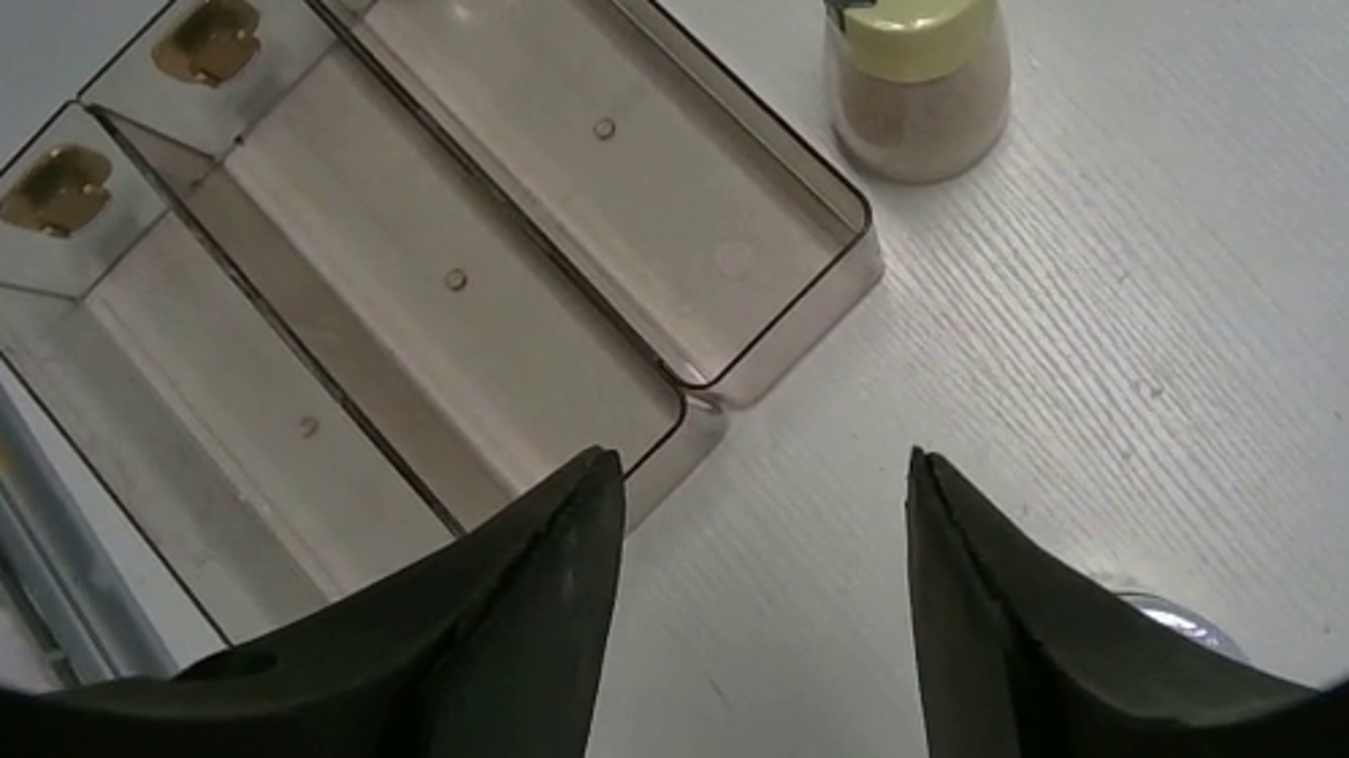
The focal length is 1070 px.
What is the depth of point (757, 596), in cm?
36.4
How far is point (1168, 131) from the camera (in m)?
0.366
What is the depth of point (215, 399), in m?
0.402
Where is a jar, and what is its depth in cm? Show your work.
Position in the image: (919, 63)
Endpoints: (830, 36), (999, 18)
Size in pixels = sqrt((999 - 830)**2 + (36 - 18)**2) = 170 px
Physical size ~ 4.7 cm
Distance from the camera = focal length * physical size / size in pixels = 1070 * 4.7 / 170 = 29.6 cm
